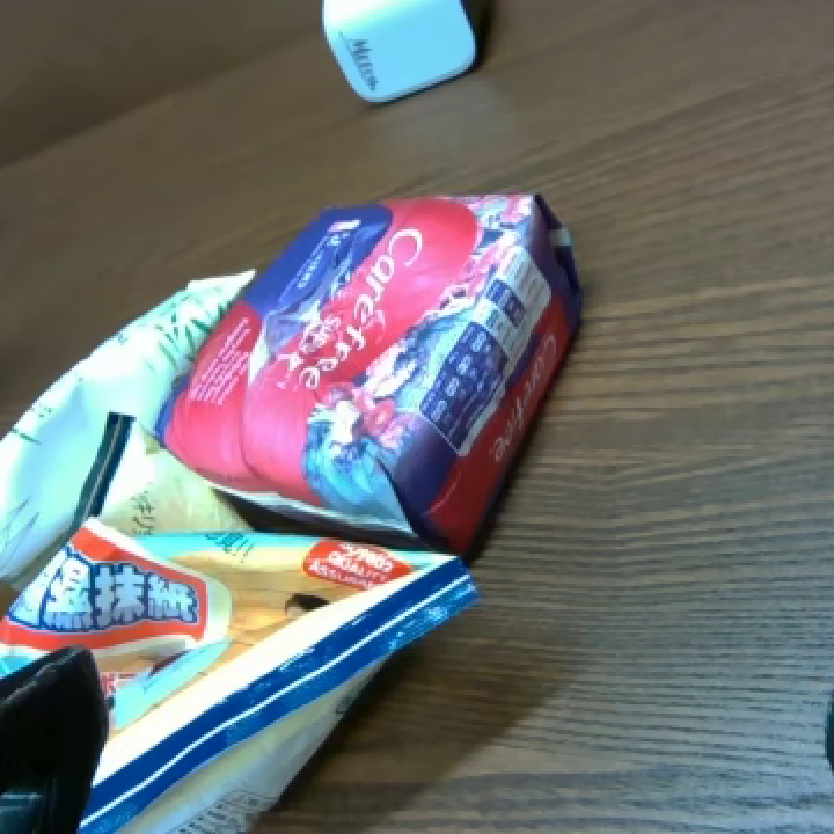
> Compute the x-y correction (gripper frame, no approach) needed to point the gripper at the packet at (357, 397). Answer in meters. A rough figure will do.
It's 0.03 meters to the left and 0.02 meters down.
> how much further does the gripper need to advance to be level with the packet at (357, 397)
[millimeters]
Looks like 144 millimeters.
